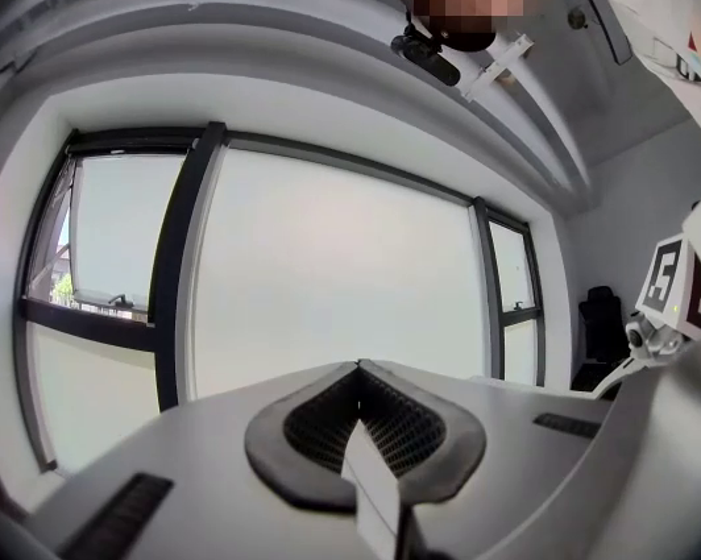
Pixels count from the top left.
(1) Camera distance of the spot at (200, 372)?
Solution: 58.8 cm
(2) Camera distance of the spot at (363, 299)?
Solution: 86.3 cm
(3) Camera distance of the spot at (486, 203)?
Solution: 128.9 cm
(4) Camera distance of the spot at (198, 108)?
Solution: 52.7 cm
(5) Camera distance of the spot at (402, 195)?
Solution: 105.4 cm
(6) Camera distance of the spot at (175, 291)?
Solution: 52.2 cm
